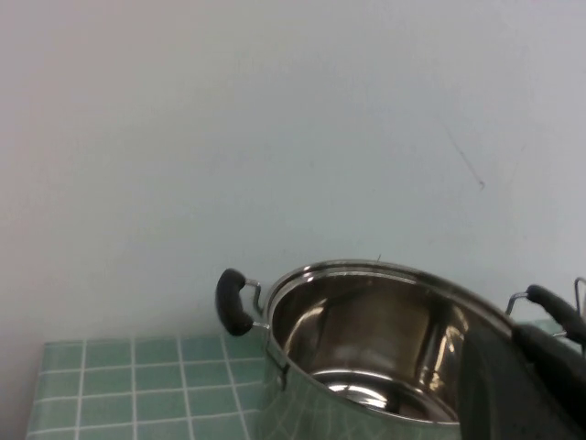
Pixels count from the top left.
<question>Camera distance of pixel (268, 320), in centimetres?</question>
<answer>approx. 44.6 centimetres</answer>
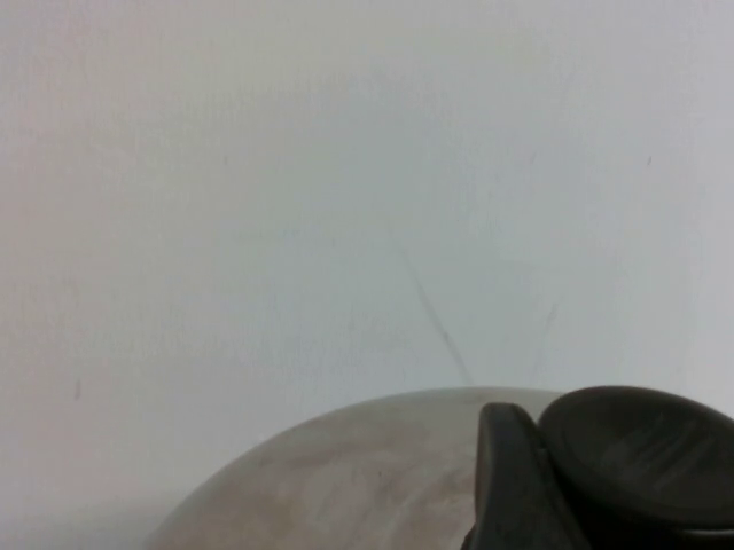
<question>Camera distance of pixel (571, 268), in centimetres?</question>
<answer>approx. 38.0 centimetres</answer>
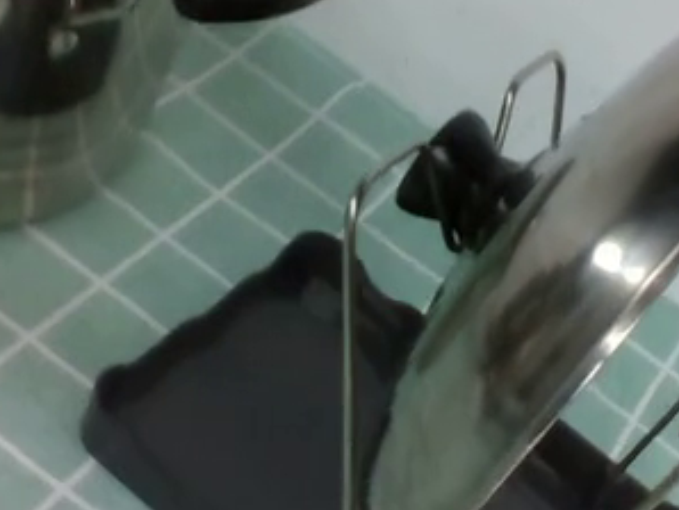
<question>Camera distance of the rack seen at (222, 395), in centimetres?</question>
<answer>approx. 49.0 centimetres</answer>
